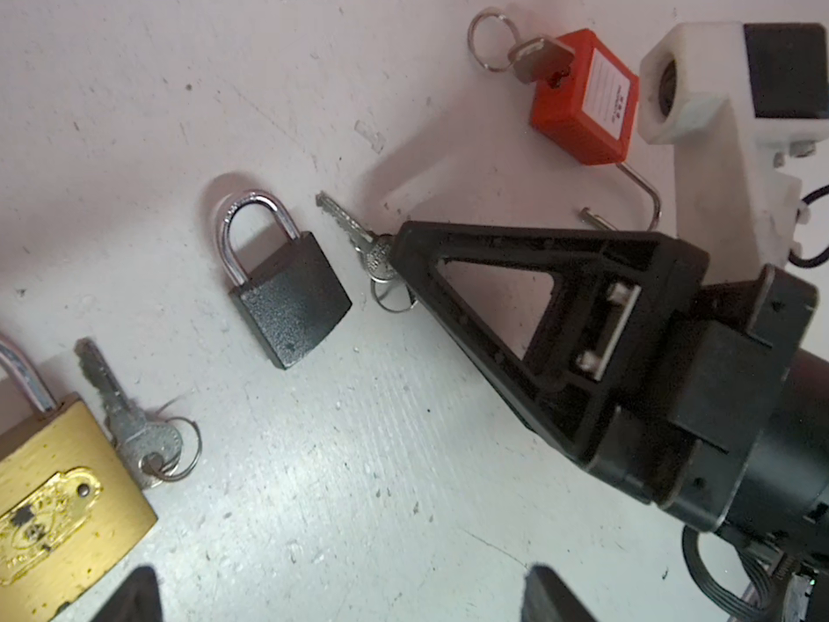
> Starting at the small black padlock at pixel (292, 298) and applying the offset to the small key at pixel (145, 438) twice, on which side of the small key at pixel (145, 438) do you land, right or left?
Left.
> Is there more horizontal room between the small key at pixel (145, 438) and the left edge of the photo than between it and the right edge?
No.
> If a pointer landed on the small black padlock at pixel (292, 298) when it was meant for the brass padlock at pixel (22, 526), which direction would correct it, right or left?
Left.
